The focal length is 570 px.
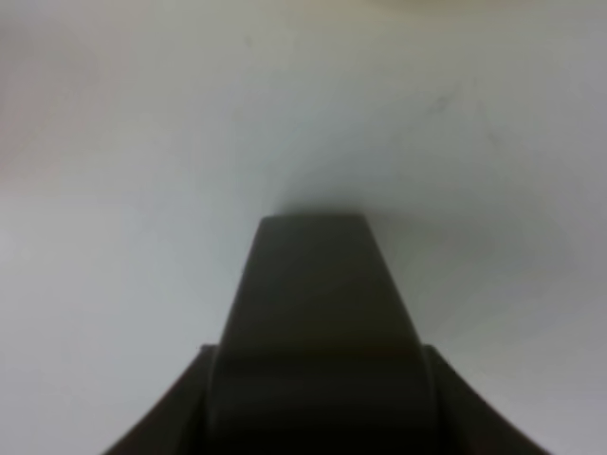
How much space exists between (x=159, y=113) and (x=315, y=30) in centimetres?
5.3

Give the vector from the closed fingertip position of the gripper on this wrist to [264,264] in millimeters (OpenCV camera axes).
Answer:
(-13, -23, 10)

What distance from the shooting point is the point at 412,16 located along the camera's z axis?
0.525 feet

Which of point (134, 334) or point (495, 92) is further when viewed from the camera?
point (134, 334)

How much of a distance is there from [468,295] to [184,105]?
0.106 meters

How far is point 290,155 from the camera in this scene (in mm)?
175

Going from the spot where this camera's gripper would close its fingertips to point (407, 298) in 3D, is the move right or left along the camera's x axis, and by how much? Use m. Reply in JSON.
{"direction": "right", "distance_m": 0.029}

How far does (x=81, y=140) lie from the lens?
7.18 inches

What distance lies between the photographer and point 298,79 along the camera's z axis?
16.9 cm

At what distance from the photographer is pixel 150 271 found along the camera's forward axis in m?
0.192

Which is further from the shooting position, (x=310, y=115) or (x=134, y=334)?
(x=134, y=334)

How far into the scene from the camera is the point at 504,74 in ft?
0.529

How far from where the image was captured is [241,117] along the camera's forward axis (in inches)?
6.84

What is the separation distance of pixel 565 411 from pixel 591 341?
0.087m

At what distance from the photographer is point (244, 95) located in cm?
17.2

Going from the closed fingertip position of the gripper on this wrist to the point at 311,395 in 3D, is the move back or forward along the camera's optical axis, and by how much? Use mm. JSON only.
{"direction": "back", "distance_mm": 35}

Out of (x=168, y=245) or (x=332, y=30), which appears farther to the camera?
(x=168, y=245)

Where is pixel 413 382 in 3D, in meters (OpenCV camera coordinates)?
(0.017, 0.022, 0.085)

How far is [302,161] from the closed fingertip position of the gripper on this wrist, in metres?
0.076

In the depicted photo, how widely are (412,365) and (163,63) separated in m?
0.126

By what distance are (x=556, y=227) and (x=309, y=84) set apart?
8.4 centimetres

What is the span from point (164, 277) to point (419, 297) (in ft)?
0.277

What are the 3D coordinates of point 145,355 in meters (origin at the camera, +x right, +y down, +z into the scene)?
(-0.055, 0.043, 0.202)

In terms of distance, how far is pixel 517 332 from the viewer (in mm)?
181

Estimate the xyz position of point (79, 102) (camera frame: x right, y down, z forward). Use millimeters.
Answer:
(-69, -40, 179)
